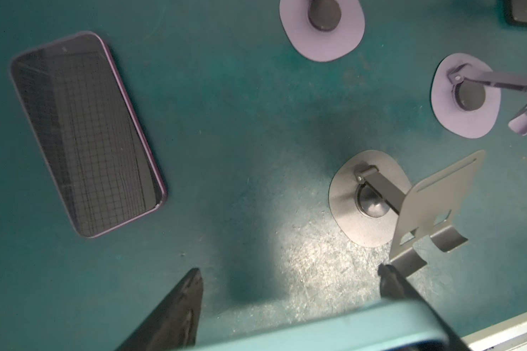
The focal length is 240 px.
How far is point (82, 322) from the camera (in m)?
0.191
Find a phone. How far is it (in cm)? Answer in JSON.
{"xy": [91, 139], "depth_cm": 19.6}
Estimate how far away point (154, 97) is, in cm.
21.1
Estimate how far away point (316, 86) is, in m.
0.233
